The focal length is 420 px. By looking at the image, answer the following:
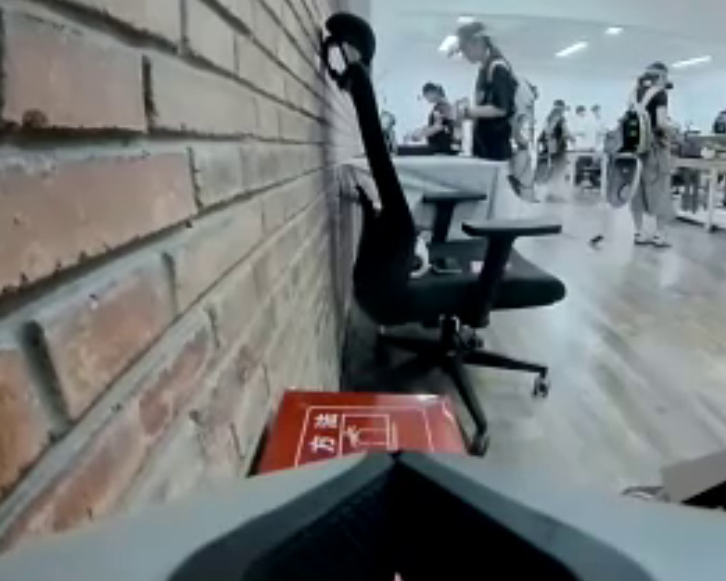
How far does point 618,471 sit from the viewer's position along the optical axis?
0.997m

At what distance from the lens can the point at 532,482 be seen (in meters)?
0.092

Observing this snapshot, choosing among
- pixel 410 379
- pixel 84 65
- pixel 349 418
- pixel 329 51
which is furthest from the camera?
pixel 410 379

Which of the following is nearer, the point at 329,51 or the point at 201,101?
the point at 201,101

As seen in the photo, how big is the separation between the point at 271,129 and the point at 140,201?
34.5 centimetres

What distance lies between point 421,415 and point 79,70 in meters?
0.422

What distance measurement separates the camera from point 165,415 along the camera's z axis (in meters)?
0.248

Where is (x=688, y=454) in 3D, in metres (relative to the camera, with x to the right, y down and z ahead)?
(0.940, 0.499, 1.001)

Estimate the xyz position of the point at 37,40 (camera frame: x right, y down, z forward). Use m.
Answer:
(-0.134, -0.098, 0.129)

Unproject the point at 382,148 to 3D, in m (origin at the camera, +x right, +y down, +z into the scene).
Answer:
(0.046, -0.343, 0.975)

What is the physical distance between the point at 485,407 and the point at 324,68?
116.1 cm

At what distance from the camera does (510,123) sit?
2436mm

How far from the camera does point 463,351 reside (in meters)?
1.334

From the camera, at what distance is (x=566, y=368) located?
151.3cm

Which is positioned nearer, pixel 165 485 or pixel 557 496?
pixel 557 496

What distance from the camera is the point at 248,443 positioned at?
0.410 metres

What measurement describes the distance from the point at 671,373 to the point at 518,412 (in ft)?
2.316

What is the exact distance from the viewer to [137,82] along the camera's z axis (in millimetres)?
210

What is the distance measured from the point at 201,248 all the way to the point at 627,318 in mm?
2151

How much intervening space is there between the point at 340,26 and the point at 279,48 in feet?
1.869

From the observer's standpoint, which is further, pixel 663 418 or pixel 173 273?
pixel 663 418

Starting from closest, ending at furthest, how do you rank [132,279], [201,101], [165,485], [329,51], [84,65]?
[84,65], [132,279], [165,485], [201,101], [329,51]

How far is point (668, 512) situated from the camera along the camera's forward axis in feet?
0.228
